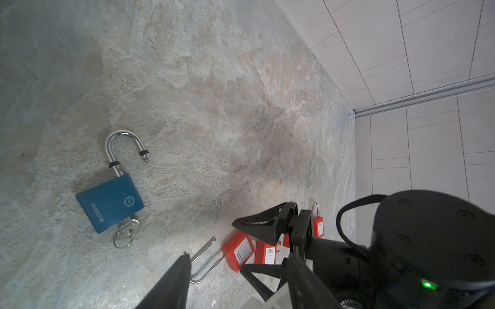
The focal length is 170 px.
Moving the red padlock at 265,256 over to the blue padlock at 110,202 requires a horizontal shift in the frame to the left.
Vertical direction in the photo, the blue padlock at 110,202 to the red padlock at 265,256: down.
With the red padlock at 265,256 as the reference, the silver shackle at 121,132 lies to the left in the picture.
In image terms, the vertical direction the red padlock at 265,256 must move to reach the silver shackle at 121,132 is up.
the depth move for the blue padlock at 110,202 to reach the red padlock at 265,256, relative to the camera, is farther
